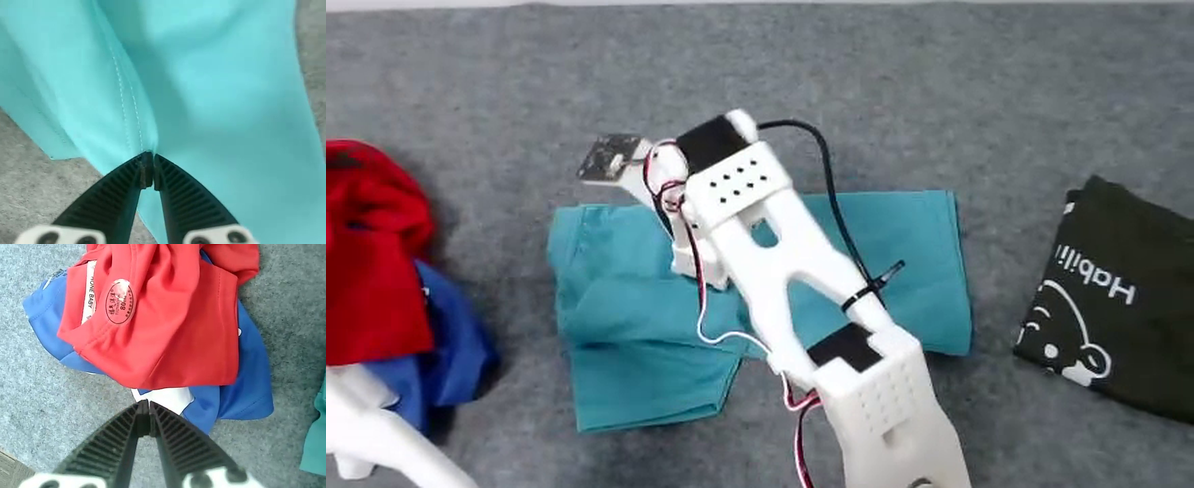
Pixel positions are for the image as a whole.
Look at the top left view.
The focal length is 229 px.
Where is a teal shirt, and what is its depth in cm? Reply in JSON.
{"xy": [219, 82], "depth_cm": 14.5}
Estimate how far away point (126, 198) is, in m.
0.095
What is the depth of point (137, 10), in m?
0.133
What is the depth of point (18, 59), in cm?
14.7
